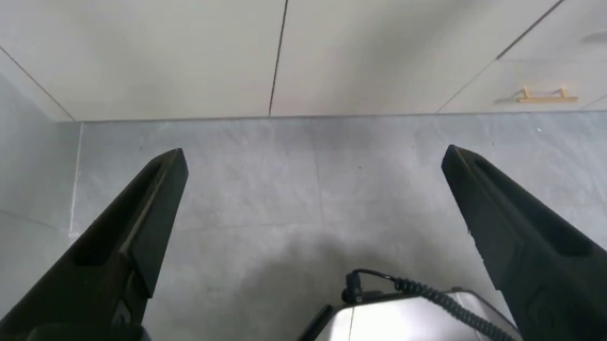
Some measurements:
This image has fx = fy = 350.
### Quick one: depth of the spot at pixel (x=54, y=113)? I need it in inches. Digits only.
25.5

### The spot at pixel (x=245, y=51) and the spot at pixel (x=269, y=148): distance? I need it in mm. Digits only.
342

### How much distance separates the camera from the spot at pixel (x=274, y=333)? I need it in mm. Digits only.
746

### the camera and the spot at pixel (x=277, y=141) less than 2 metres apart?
Yep.

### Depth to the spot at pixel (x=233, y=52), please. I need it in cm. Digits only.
55.3

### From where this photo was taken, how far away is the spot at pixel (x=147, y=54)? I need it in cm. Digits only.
52.8

